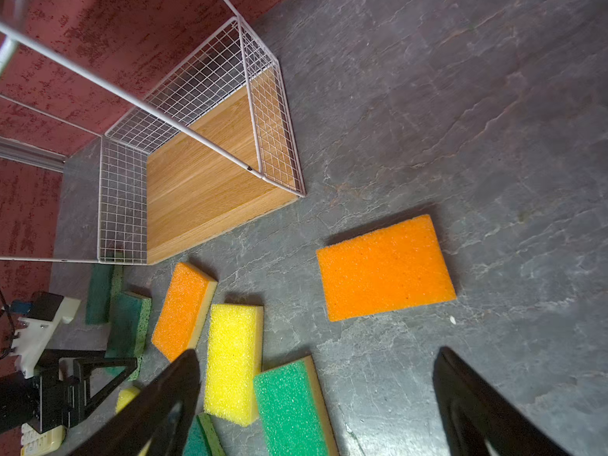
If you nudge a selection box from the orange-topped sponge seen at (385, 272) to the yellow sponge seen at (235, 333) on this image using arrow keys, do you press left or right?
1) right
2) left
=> 2)
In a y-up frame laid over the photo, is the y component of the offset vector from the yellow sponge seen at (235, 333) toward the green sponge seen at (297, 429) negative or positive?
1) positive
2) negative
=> 2)
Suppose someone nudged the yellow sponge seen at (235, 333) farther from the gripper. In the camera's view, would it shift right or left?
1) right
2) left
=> 2)
